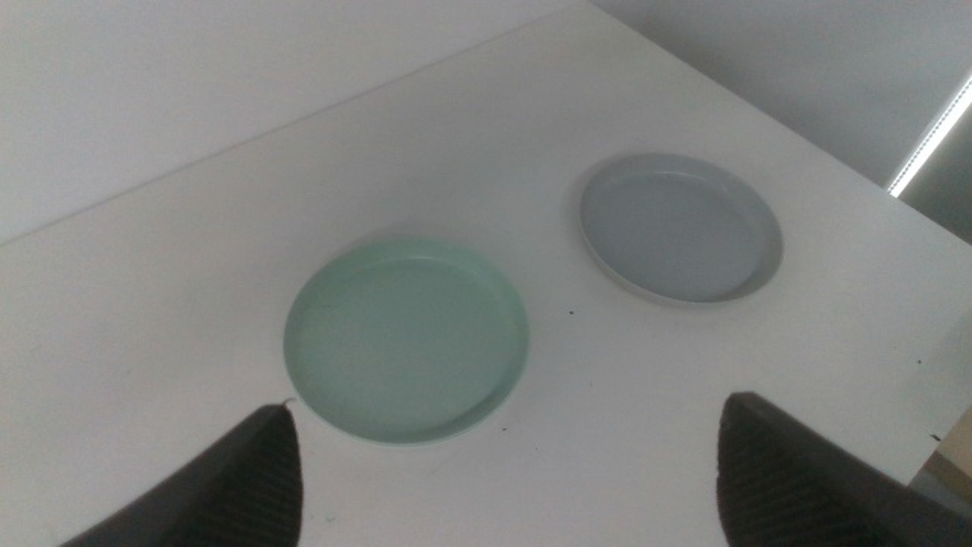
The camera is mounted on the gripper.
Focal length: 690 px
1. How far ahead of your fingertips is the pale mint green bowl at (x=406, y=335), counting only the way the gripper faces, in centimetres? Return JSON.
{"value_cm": 40.6}
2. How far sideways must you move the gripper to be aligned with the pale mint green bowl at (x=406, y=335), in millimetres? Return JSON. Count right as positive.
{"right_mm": -68}
